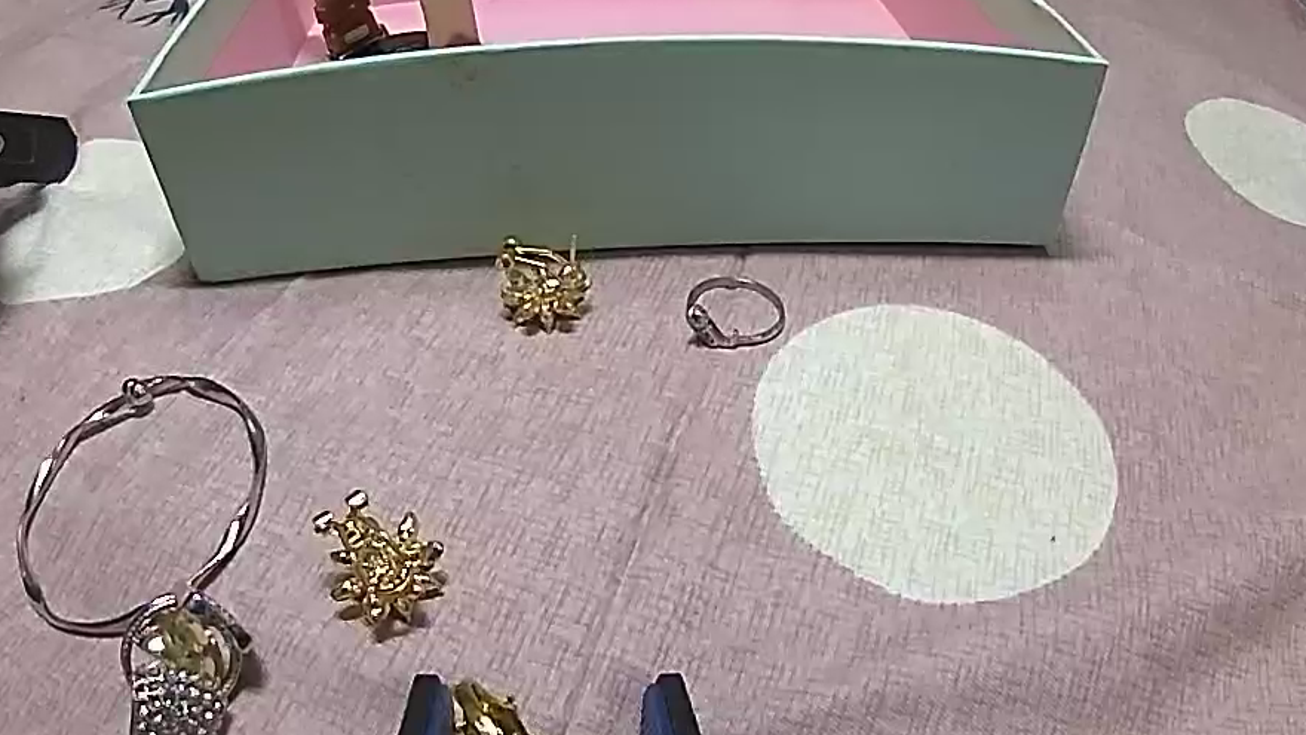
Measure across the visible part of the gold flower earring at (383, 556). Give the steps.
Real size ≈ 1.6 cm
Opposite edges: (332, 580), (425, 538)
Size in the image = √((425 − 332)² + (580 − 538)²) = 102 px
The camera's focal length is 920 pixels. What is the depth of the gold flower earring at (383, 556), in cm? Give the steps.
Depth = focal length × real size ÷ size in the image = 920 × 1.6 ÷ 102 = 14.4 cm
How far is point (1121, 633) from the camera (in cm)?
12.1
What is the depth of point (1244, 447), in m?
0.143
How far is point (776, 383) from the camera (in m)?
0.161
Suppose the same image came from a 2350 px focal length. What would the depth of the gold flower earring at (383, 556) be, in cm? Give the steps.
Depth = focal length × real size ÷ size in the image = 2350 × 1.6 ÷ 102 = 36.9 cm
